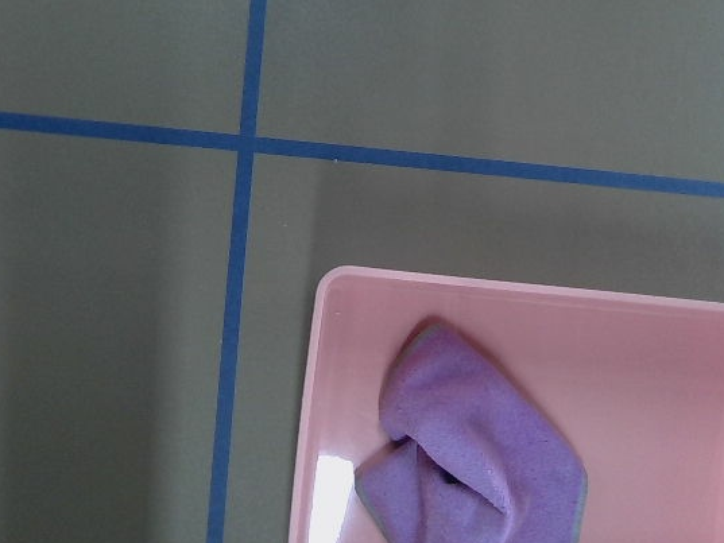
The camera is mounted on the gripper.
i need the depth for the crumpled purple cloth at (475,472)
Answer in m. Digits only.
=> 0.339
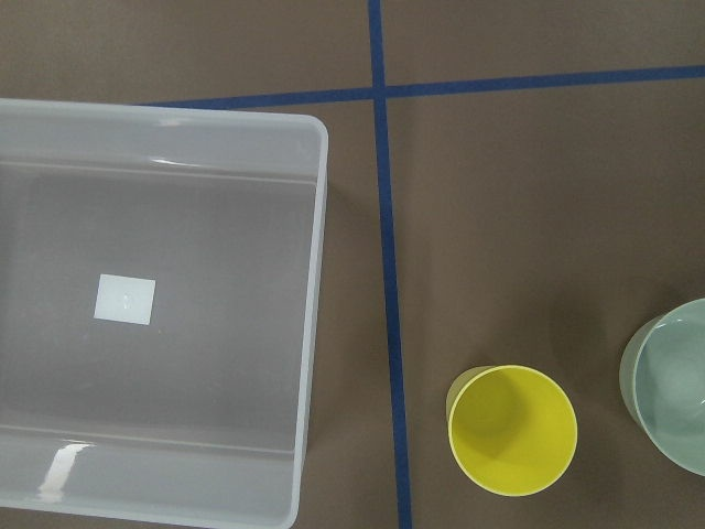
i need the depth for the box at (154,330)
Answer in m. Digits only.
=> 0.399
